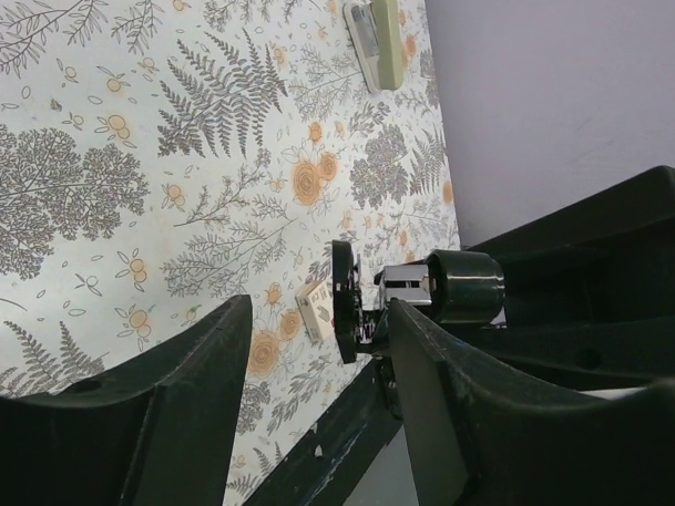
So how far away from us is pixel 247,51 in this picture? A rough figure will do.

15 inches from the camera.

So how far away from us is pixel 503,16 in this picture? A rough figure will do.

26 inches from the camera.

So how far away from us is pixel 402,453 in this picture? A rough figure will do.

24 inches from the camera.

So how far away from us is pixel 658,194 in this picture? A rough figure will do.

6 inches from the camera.

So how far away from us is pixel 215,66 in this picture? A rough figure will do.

14 inches from the camera.

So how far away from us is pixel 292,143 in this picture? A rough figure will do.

17 inches from the camera.

